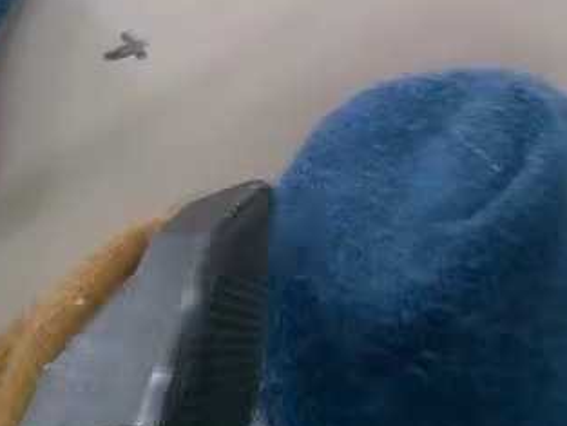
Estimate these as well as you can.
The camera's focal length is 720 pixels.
Which lies at a shorter distance from the camera: the spot at pixel (194, 347) or the spot at pixel (278, 227)?
(1) the spot at pixel (194, 347)
(2) the spot at pixel (278, 227)
1
How far off is the spot at pixel (557, 183) from whoever took this picture?
(1) 0.10 m
(2) 0.16 m
1
In terms of distance from the camera, does the spot at pixel (147, 329) exceed the spot at pixel (470, 345)?
(1) No
(2) Yes
1
